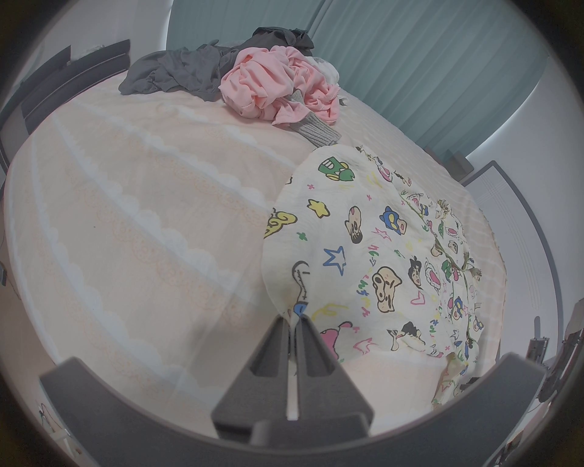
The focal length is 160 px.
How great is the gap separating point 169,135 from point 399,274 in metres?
0.310

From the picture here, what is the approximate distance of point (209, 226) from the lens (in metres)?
0.117

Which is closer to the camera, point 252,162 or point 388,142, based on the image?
point 252,162

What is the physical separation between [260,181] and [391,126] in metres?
1.060

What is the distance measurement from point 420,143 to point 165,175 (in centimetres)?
183.4

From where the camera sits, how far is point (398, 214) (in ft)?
0.631

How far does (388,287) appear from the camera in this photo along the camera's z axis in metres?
0.132

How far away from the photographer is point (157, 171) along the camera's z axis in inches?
4.62

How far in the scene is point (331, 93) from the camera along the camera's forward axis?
10.39 inches

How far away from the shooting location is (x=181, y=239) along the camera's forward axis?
10.4cm

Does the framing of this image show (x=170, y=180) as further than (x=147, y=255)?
Yes

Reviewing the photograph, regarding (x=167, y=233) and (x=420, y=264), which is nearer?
(x=167, y=233)

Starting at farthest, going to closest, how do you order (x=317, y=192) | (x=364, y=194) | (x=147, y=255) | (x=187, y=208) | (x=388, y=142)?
(x=388, y=142) > (x=364, y=194) > (x=317, y=192) > (x=187, y=208) > (x=147, y=255)

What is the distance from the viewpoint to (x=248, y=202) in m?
0.142

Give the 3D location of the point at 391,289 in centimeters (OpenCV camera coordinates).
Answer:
(9.7, 5.4, 13.2)

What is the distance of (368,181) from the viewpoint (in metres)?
0.174

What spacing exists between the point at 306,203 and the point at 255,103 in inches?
6.93

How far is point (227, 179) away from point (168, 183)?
5.7 centimetres

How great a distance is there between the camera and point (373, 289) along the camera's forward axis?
12.4 cm

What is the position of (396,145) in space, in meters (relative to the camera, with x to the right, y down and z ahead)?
(0.415, -0.347, 0.501)

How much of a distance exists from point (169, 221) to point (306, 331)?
12.4cm

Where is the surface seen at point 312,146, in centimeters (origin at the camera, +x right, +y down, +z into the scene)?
(3.3, -13.9, 23.1)

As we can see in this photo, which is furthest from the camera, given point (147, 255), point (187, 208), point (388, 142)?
point (388, 142)
